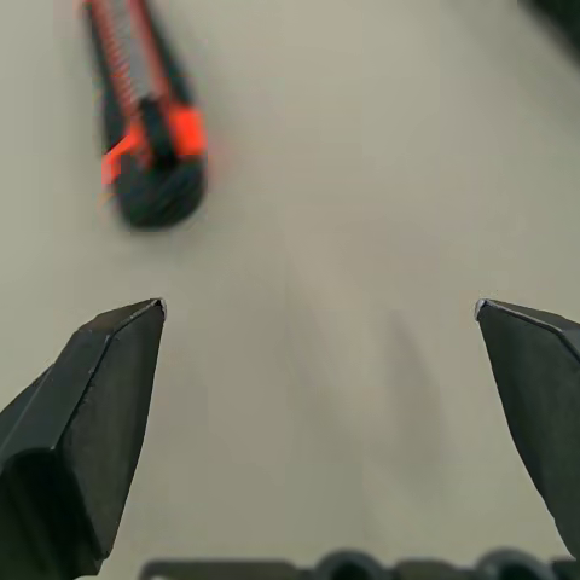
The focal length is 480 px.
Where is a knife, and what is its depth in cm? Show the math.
Pixel: (144, 122)
Edges: (102, 116), (193, 106)
Apparent span = √((193 − 102)² + (116 − 106)²) = 92 px
True span ≈ 3.4 cm
Distance = focal length × true span ÷ apparent span = 480 × 3.4 ÷ 92 = 17.7 cm
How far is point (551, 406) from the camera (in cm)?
7.5
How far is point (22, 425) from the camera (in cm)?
6.0
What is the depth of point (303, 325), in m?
0.16
